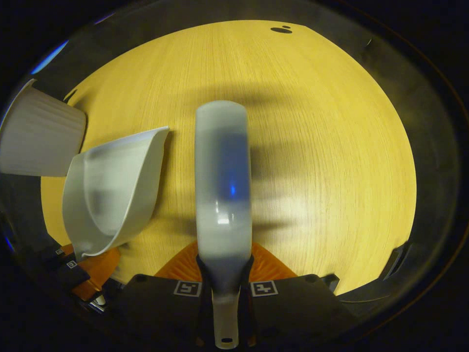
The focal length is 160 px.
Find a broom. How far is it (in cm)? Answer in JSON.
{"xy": [222, 181], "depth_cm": 9.4}
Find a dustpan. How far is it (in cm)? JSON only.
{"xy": [116, 190], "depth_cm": 19.1}
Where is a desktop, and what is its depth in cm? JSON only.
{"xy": [324, 146], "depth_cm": 14.1}
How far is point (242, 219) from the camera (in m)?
0.095
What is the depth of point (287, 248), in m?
0.153
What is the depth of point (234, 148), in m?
0.095
